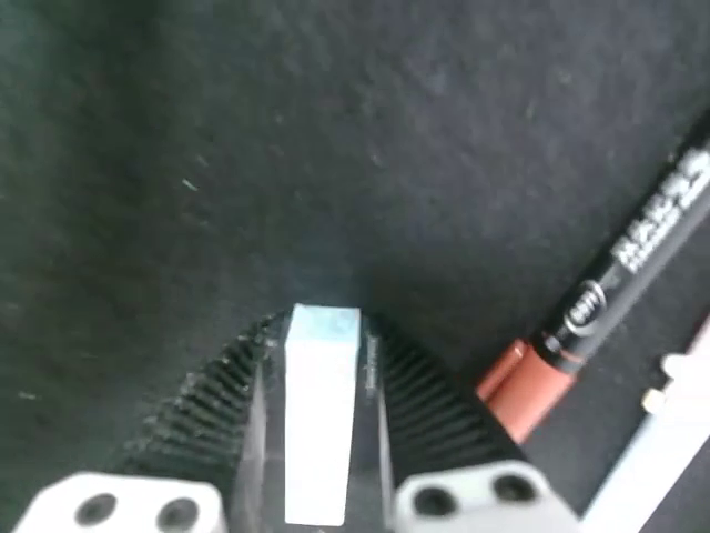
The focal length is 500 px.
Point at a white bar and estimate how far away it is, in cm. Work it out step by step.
Location: (324, 333)
Opposite edges: (285, 413), (353, 418)
Apparent size = √((353 − 285)² + (418 − 413)²) = 68 px
Physical size ≈ 1.7 cm
Depth = focal length × physical size ÷ apparent size = 500 × 1.7 ÷ 68 = 12.5 cm
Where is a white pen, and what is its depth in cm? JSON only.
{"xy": [673, 432], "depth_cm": 13.9}
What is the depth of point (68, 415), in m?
0.15
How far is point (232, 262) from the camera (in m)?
0.12
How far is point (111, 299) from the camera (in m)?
0.13
